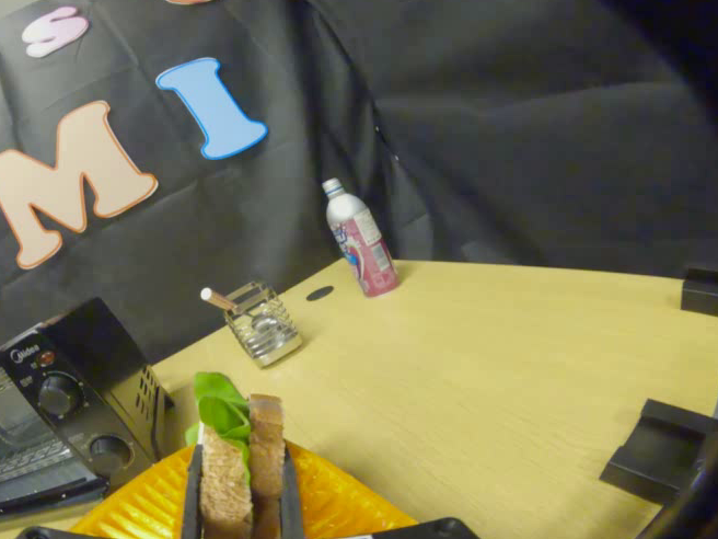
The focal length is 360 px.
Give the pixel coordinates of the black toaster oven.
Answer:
(32, 419)

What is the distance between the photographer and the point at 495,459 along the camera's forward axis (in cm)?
17.2

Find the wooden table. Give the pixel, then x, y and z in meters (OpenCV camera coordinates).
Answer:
[473, 389], at (0.093, 0.098, 0.251)

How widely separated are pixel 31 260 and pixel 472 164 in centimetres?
99.2

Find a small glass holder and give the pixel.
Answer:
(264, 323)

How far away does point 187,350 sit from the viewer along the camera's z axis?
653mm

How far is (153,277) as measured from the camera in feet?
2.105

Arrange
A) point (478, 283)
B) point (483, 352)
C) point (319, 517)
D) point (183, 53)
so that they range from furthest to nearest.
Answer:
point (183, 53) > point (478, 283) > point (483, 352) > point (319, 517)

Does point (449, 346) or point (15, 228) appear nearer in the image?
point (449, 346)

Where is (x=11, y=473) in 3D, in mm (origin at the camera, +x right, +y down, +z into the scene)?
(-384, 278, 197)

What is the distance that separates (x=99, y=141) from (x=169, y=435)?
2.230 feet

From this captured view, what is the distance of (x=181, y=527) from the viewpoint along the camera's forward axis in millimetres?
62

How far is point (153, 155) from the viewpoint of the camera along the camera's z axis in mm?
628

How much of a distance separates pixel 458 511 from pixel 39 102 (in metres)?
1.010

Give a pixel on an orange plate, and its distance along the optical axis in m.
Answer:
[348,511], 0.083 m

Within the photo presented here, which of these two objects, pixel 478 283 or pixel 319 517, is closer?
pixel 319 517

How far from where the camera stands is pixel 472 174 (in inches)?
30.69

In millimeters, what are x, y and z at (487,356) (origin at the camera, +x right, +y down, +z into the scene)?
(114, 78, 284)

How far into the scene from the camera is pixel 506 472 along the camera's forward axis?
0.158m

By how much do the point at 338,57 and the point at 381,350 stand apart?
854mm

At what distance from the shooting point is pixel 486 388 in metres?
0.245
